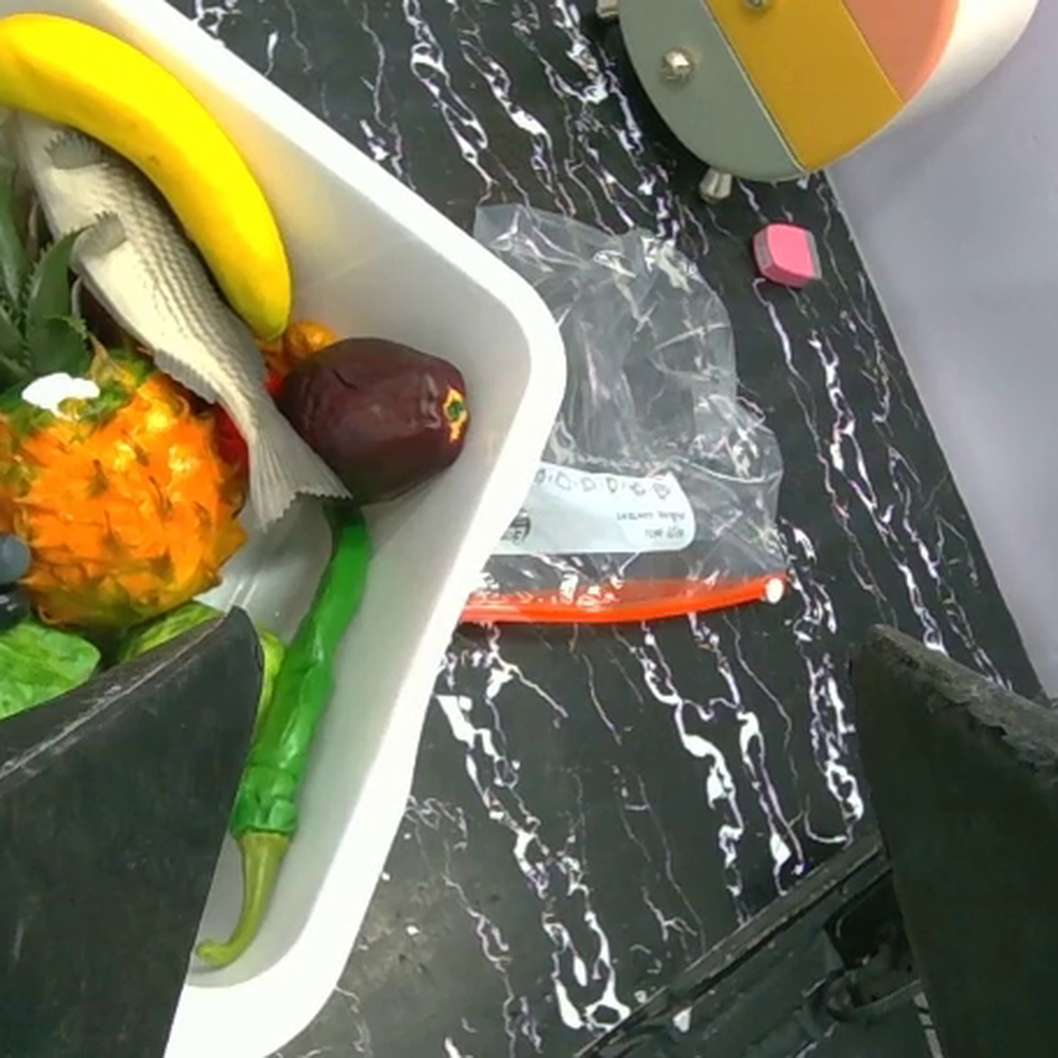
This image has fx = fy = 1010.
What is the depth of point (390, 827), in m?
0.33
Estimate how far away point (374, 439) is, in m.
0.41
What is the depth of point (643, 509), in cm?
56.8
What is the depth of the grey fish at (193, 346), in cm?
36.6
